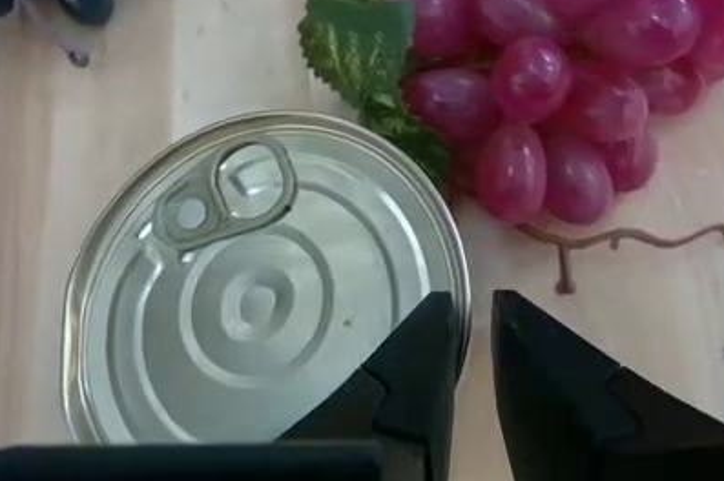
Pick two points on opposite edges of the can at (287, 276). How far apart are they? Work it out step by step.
True size ≈ 8.4 cm
Edge pixels: (72, 276), (467, 276)
Size in pixels = 467 − 72 = 395 px
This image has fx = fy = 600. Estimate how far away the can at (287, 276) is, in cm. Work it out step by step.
Distance from the camera = focal length × true size ÷ size in pixels = 600 × 8.4 ÷ 395 = 12.8 cm
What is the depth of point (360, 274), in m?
0.121
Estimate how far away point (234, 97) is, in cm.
18.6
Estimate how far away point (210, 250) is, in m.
0.126
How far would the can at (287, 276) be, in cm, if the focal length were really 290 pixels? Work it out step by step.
Distance from the camera = focal length × true size ÷ size in pixels = 290 × 8.4 ÷ 395 = 6.2 cm
